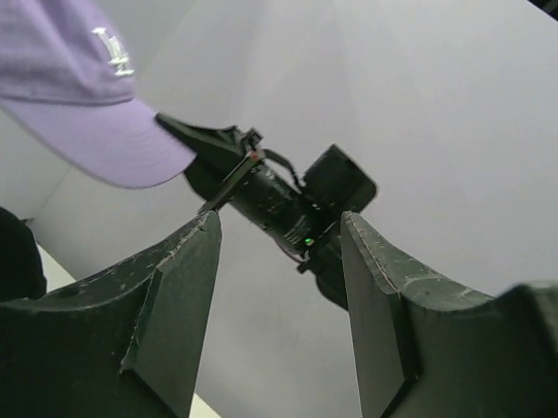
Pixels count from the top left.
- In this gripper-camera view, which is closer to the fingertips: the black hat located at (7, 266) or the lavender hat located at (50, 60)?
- The lavender hat.
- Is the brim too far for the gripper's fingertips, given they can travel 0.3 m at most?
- Nope.
